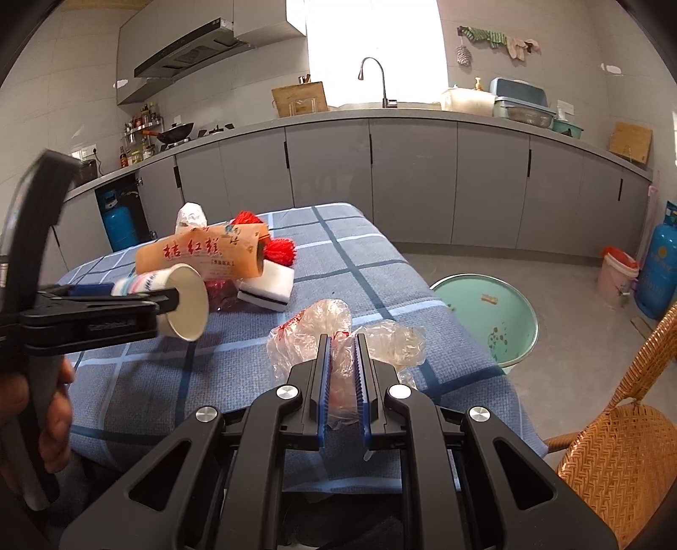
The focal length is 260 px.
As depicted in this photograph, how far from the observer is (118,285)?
181mm

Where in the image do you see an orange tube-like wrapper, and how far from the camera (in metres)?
(203, 254), 0.256 metres

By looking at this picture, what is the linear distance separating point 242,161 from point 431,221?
3.535 feet

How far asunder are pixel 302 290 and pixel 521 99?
1753mm

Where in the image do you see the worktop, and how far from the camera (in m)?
(360, 262), 0.371 m

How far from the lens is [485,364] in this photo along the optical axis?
0.651 ft

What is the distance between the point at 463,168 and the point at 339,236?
982 mm

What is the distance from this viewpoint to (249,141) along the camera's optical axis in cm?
121.6

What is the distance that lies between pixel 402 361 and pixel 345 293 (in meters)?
0.181

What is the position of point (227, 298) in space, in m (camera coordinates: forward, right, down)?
(0.298, -0.135, 0.025)

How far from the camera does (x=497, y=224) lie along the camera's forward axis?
1188mm

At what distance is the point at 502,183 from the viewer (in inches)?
42.08

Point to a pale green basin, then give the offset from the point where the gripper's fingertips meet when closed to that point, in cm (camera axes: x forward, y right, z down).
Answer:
(487,313), offset (36.1, 31.5, 3.8)

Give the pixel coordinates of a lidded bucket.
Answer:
(616, 275)

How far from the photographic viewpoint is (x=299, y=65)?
4.484 ft

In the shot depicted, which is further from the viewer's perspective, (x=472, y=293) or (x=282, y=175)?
(x=282, y=175)

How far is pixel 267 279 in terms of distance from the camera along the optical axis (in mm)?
282

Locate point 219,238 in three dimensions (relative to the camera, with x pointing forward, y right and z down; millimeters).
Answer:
(248, -123, -41)

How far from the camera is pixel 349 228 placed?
487 millimetres

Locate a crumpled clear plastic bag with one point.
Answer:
(339,334)

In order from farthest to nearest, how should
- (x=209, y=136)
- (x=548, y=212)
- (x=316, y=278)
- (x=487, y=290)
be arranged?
(x=209, y=136)
(x=548, y=212)
(x=487, y=290)
(x=316, y=278)

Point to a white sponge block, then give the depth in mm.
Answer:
(267, 287), 275 mm

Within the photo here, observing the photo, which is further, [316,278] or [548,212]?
[548,212]
